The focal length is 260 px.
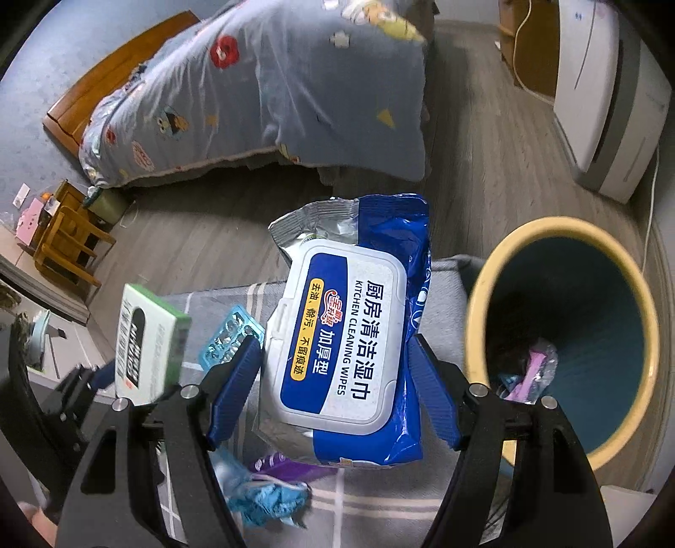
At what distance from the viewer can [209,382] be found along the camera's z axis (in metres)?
0.077

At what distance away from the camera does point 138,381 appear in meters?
0.144

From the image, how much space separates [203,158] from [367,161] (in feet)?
1.521

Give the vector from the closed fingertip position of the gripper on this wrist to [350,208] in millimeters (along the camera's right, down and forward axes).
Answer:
(8, -73, 9)

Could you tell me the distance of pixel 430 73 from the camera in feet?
2.893

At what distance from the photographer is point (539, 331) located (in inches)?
12.91

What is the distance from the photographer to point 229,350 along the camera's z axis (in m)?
0.275

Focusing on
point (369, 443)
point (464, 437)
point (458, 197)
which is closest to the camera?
point (464, 437)

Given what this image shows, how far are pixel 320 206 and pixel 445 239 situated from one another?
44.6cm

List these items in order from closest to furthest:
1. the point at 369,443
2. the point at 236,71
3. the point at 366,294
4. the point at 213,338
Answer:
the point at 369,443, the point at 366,294, the point at 213,338, the point at 236,71

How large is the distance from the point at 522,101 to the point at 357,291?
1163mm

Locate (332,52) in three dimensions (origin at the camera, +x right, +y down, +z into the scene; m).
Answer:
(-0.002, -0.314, 0.264)

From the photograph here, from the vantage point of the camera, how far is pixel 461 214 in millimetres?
527

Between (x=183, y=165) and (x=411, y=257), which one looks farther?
(x=183, y=165)

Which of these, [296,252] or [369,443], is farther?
[296,252]

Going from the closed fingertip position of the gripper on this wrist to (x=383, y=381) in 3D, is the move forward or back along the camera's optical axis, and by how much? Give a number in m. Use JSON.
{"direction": "back", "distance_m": 0.020}

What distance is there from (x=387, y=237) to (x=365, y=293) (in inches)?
1.31

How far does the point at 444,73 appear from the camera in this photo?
863mm

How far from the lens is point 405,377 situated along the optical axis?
4.39 inches

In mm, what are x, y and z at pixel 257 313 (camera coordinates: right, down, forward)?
(-90, 44, 292)

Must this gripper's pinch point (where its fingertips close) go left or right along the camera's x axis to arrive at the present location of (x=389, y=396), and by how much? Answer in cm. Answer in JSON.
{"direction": "right", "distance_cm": 2.4}

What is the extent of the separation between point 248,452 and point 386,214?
0.268 metres

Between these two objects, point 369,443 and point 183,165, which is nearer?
point 369,443

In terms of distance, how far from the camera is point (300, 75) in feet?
1.006

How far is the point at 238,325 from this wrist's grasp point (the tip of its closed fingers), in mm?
194

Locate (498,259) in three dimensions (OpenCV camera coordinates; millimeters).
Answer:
(147, -15, 200)

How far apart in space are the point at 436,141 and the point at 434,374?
2.521 feet
